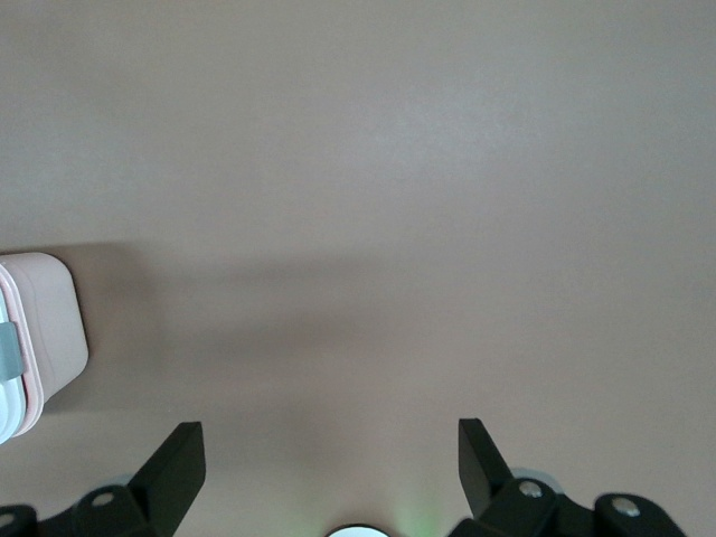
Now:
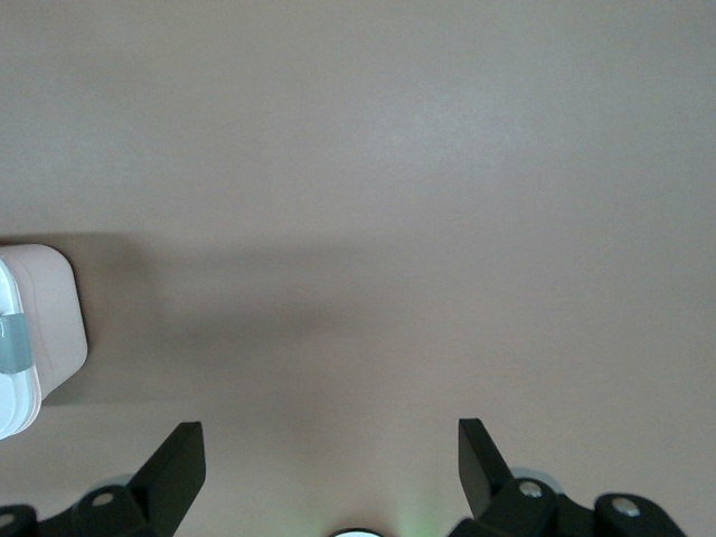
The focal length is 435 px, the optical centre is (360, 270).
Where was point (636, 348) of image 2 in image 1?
[624, 337]
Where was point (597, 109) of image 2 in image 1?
[575, 105]
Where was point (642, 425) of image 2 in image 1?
[635, 414]
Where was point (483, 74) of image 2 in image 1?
[463, 75]
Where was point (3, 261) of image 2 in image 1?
[5, 268]
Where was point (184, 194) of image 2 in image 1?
[178, 200]
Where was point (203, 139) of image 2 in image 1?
[195, 147]
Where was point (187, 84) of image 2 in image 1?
[179, 95]
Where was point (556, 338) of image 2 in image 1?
[546, 330]
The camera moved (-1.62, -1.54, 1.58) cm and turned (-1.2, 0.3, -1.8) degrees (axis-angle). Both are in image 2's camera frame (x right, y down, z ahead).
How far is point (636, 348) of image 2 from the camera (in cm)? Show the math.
Match in image 1: (624, 337)
Lens distortion: small
Corrected for the turn = (624, 337) rotated by (1.2, -0.3, 1.8) degrees = (618, 336)
Disparity in x = 618 − 636 = -18 px
Pixels from centre = 618 − 360 = 258 px
Depth = (focal length × move right − pixels from centre × move ahead) / disparity = (435 × (-1.62) − 258 × 1.58) / (-18) = (-704.7 − 407.64) / (-18) = -1112.34 / (-18) = 61.8 cm
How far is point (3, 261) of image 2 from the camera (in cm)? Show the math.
Match in image 1: (5, 268)
Lens distortion: small
Corrected for the turn = (5, 268) rotated by (1.2, -0.3, 1.8) degrees = (1, 248)
Disparity in y = 248 − 261 = -13 px
Pixels from centre = 248 − 270 = -22 px
Depth = (focal length × move down − pixels from centre × move ahead) / disparity = (435 × (-1.54) − (-22) × 1.58) / (-13) = (-669.9 − (-34.76)) / (-13) = -635.14 / (-13) = 48.9 cm
